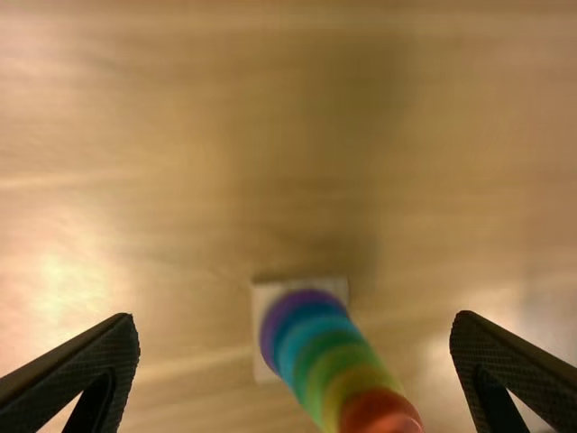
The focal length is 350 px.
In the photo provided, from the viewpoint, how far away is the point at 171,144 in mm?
269

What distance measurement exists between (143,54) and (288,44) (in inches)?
4.35

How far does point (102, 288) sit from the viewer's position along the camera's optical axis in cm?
26.9

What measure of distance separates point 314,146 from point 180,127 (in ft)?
0.36

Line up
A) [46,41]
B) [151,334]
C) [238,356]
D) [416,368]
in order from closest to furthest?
[46,41]
[151,334]
[238,356]
[416,368]

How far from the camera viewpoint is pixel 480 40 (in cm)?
33.0

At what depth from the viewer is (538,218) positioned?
377mm

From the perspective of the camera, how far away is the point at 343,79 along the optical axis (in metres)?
0.30

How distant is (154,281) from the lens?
0.28 m

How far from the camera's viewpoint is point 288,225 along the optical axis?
0.992ft

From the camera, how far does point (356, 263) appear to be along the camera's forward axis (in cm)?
32.4

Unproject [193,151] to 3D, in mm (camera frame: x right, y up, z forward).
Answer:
(-76, 50, 274)

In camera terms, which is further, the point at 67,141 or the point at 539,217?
the point at 539,217

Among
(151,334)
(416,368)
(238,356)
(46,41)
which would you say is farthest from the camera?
(416,368)

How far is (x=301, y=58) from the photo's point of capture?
28.7 centimetres

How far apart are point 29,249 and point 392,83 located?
319 millimetres

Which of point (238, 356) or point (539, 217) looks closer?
point (238, 356)

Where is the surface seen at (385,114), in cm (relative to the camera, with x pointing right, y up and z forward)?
(8.4, 9.0, 31.3)

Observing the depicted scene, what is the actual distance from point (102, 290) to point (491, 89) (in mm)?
392

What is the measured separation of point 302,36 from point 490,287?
1.025ft

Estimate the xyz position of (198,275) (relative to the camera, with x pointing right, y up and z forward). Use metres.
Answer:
(-0.076, -0.049, 0.287)

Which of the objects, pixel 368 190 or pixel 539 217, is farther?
pixel 539 217

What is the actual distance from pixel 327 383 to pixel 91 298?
0.19 meters
